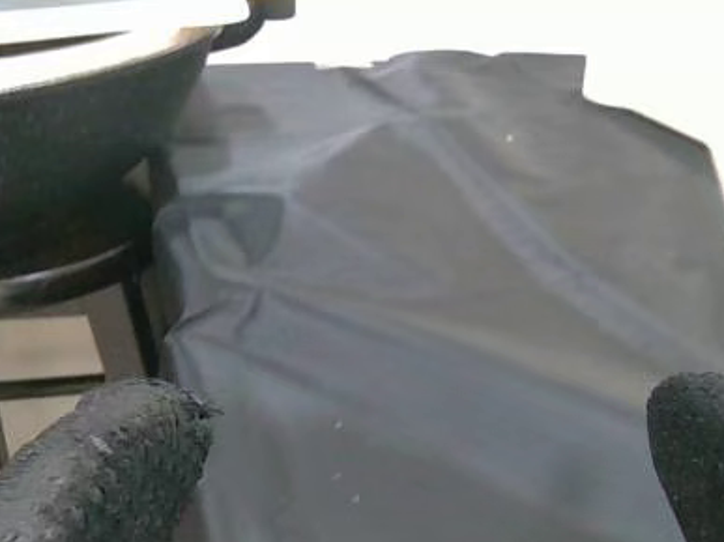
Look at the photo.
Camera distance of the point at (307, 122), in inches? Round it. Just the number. 21
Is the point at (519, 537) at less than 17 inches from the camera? yes
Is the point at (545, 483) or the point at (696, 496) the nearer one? point at (696, 496)
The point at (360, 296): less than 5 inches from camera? no
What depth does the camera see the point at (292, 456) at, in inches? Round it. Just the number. 9
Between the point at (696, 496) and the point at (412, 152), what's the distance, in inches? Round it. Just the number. 16
